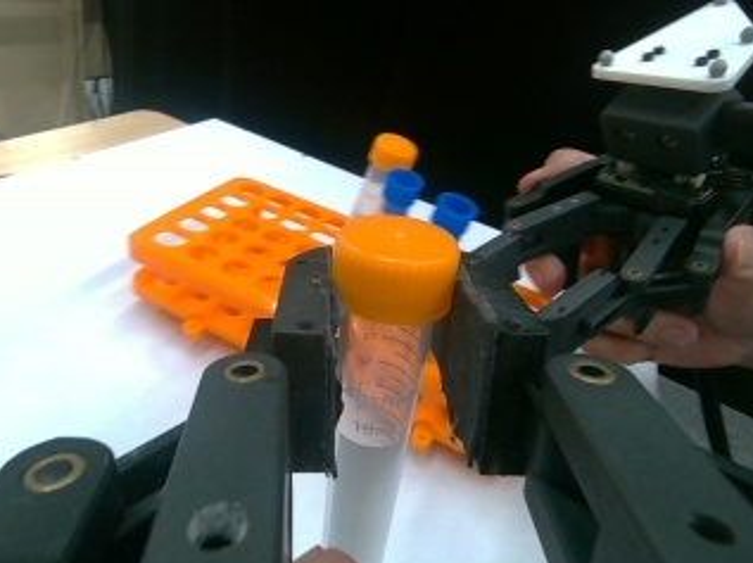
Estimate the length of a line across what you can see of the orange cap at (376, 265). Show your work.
Physical span: about 2.3 cm
Opposite edges: (333, 257), (454, 282)
Span in the image = sqrt((454 - 333)^2 + (282 - 257)^2) = 124 px
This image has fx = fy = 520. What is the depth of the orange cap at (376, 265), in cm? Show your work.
Distance = focal length * physical span / span in the image = 520 * 2.3 / 124 = 9.6 cm
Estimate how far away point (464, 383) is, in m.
0.091
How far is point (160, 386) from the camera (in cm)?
26.7
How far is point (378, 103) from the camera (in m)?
1.158
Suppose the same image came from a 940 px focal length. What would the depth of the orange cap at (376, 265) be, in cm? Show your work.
Distance = focal length * physical span / span in the image = 940 * 2.3 / 124 = 17.4 cm
